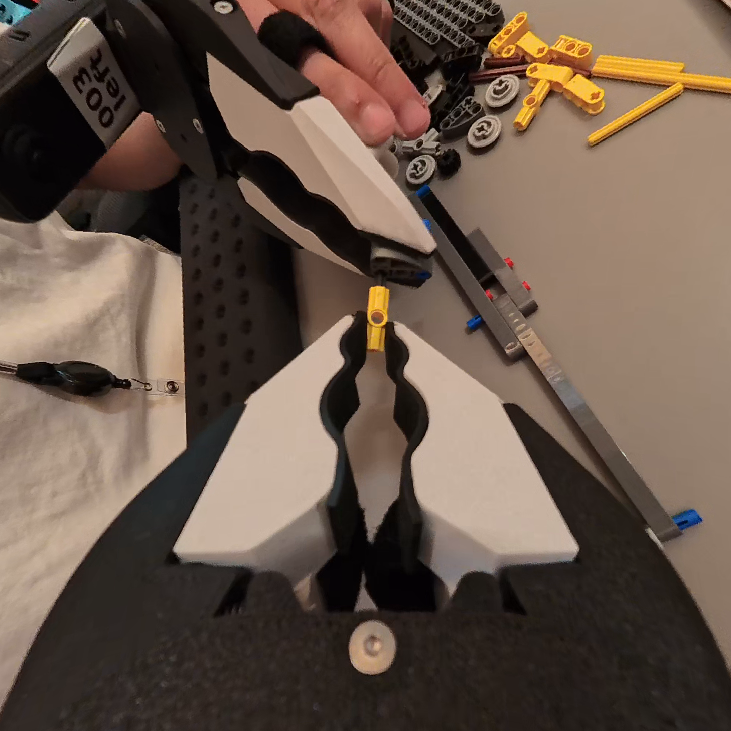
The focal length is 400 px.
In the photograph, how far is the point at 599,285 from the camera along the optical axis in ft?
0.577

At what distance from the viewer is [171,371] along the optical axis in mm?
323

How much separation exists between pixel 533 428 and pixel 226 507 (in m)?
0.064

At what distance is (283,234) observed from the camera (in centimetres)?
19.8

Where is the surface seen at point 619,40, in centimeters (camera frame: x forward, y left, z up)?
(19.5, -12.6, 15.9)

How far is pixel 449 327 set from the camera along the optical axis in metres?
0.211

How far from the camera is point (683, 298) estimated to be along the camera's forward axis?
6.23 inches

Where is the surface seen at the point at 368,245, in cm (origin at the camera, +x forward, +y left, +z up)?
(16.4, -0.2, 4.9)

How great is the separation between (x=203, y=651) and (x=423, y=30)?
1.085 ft

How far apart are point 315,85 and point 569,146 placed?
134mm

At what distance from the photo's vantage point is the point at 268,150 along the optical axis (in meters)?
0.153

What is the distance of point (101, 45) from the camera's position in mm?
170

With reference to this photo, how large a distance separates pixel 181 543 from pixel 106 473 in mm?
251

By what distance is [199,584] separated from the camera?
6.1cm

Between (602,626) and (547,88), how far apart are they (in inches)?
9.47

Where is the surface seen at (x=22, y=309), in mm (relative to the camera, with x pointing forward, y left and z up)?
(280, 228, 37)

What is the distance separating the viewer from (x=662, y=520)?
0.463 ft

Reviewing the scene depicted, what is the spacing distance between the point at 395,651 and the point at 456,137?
0.254 metres
